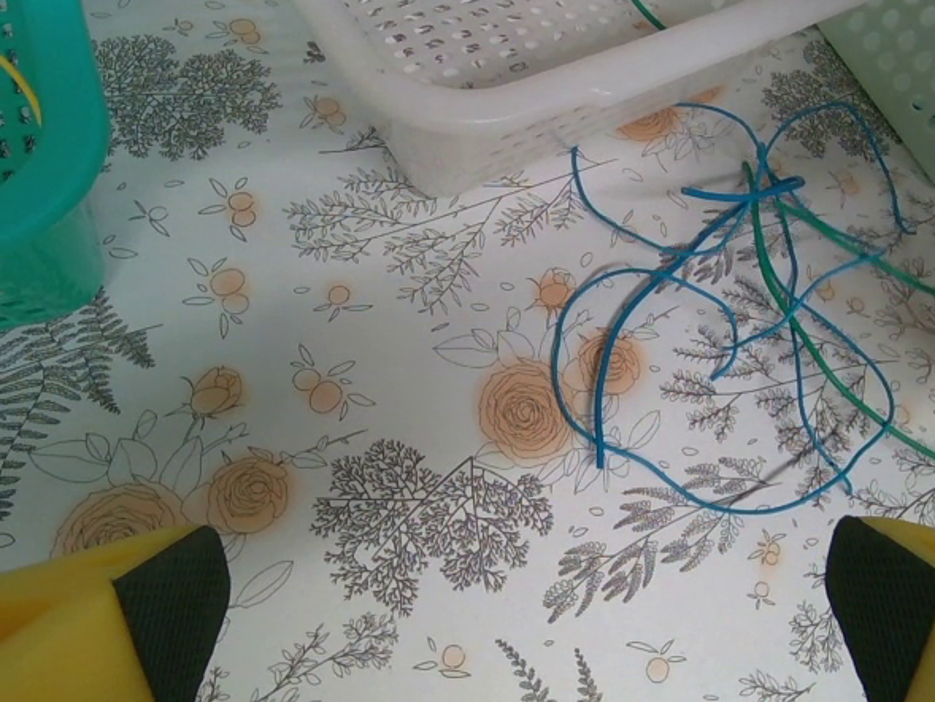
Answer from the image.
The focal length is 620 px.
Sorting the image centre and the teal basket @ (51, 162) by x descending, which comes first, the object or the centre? the centre
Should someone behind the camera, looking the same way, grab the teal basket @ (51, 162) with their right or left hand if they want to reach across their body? right
